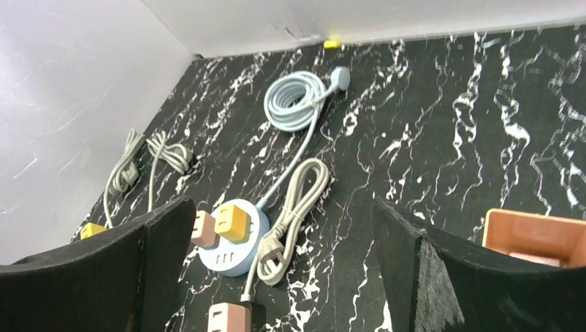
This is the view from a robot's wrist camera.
Input: Which is closer: the surface at (256, 164), the surface at (476, 110)?
(a) the surface at (256, 164) (b) the surface at (476, 110)
Output: (b) the surface at (476, 110)
Input: What is the depth value of the surface at (217, 298)?
(a) 1.123 m (b) 0.444 m (c) 1.784 m (d) 0.706 m
Output: (b) 0.444 m
Input: From the surface at (256, 164), how far is the surface at (47, 240)?
(a) 0.136 m (b) 0.068 m (c) 0.273 m (d) 0.546 m
Output: (d) 0.546 m
Input: From the camera's point of view, is the surface at (178, 112) or the surface at (288, 145) farther away?
(a) the surface at (178, 112) (b) the surface at (288, 145)
Output: (a) the surface at (178, 112)
Input: Give the depth of the surface at (22, 136) relative to the camera.
(a) 0.210 m (b) 1.151 m (c) 0.653 m (d) 0.370 m
Output: (c) 0.653 m
Input: From where this photo was taken, how far away is the surface at (47, 240)?
(a) 0.713 m (b) 0.487 m
Output: (a) 0.713 m
Input: Using depth, how far is the surface at (288, 145) from the surface at (22, 136)?
(a) 0.563 m (b) 0.312 m
Output: (a) 0.563 m
